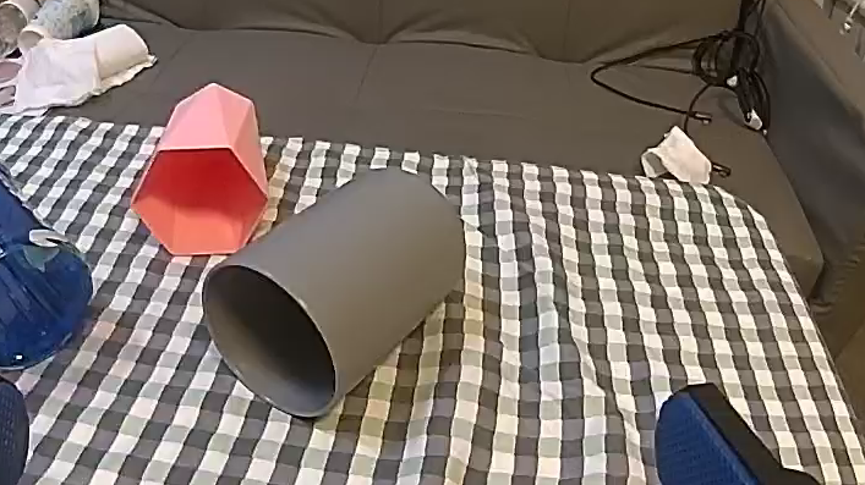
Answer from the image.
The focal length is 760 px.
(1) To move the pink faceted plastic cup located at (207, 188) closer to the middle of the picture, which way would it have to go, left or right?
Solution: Right.
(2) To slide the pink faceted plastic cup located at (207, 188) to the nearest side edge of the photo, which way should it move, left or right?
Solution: Left.
